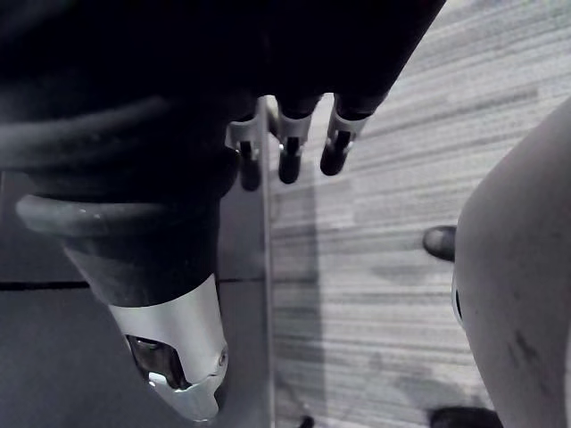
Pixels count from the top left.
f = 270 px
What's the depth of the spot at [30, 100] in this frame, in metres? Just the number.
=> 0.038
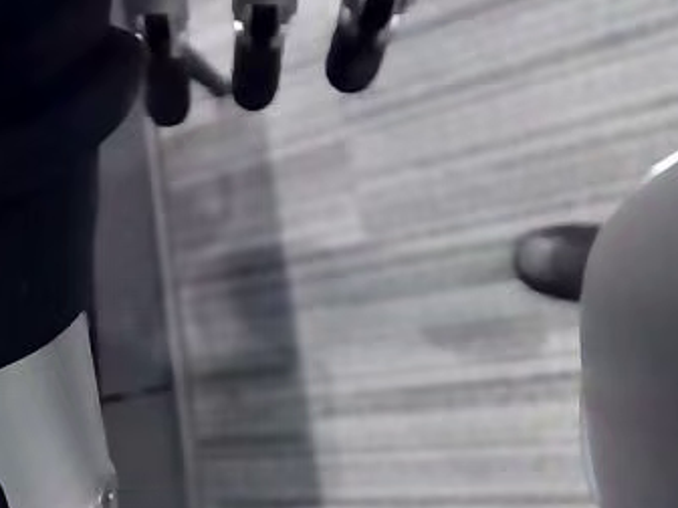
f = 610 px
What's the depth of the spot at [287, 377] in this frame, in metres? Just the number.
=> 0.702
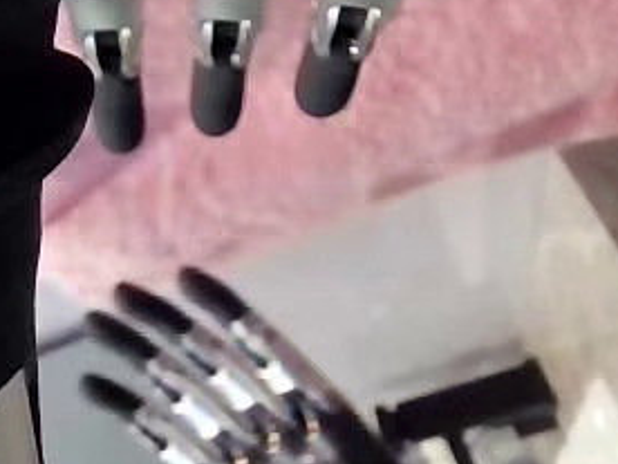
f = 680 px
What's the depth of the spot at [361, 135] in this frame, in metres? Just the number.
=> 0.315
